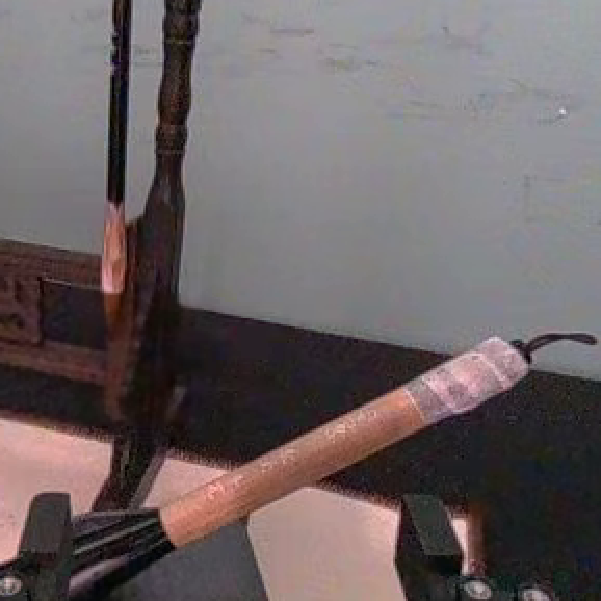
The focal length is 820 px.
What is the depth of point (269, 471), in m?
0.240
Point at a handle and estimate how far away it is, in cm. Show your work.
Pixel: (483, 373)
Edge pixels: (167, 533), (519, 354)
Apparent size = sqrt((519 - 167)^2 + (533 - 354)^2) = 395 px
Actual size: about 11.4 cm
Distance = focal length * actual size / apparent size = 820 * 11.4 / 395 = 23.7 cm
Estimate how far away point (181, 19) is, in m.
0.290
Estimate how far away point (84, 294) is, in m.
0.545
